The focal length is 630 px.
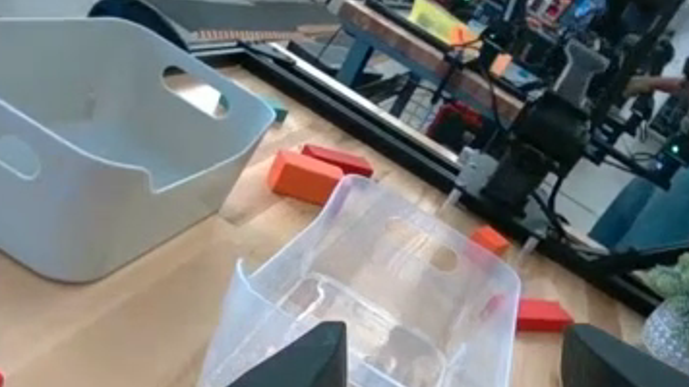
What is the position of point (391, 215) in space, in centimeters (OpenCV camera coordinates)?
(3.4, 1.6, 44.4)

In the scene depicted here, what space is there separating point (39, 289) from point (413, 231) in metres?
0.233

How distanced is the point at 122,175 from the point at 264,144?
1.068 feet

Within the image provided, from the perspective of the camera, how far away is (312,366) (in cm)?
8.4

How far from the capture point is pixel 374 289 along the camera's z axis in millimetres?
462

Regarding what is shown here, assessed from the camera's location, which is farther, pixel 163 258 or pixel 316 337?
pixel 163 258

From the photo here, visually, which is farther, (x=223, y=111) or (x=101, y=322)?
(x=223, y=111)

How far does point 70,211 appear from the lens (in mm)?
314

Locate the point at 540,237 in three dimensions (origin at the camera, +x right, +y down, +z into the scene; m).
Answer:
(0.238, 0.052, 0.739)

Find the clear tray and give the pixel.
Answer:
(376, 347)

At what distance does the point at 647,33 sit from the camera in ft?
1.986

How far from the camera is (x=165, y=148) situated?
0.501m

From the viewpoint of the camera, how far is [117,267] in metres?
0.362

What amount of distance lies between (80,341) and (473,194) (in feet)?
1.749

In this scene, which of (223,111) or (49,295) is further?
(223,111)

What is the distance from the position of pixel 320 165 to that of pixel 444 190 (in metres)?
0.248

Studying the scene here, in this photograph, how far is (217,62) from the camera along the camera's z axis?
2.500ft

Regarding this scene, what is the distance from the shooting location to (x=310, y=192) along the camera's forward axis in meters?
0.563
